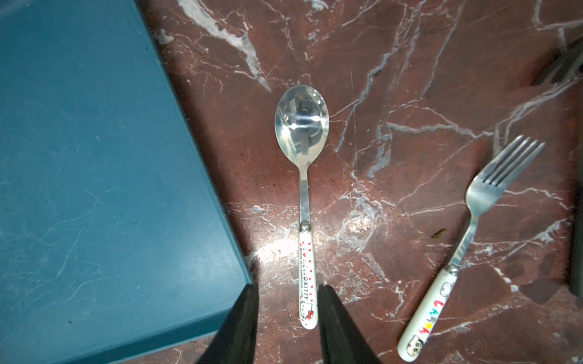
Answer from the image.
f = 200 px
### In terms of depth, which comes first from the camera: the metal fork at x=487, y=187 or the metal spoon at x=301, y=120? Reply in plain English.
The metal spoon is the nearer one.

